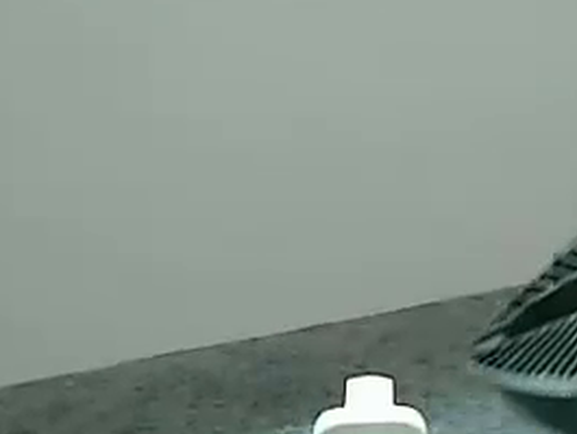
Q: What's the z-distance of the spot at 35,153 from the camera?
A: 0.438 m
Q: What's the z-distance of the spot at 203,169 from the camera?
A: 0.469 m
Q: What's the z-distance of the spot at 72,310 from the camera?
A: 0.469 m
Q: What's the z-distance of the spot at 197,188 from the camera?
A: 0.472 m
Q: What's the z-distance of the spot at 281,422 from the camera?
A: 0.426 m
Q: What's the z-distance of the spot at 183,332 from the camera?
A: 0.495 m
